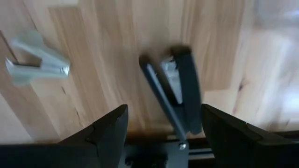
Along the gripper's forward direction, how far do the fingertips have left to the black stapler at pixel [175, 86]?
A. 6.3 cm
B. 13.7 cm
A. 6.3 cm
How far sideways must you move the gripper to be aligned with the black stapler at pixel [175, 86], in centimeters?
1.5 cm right
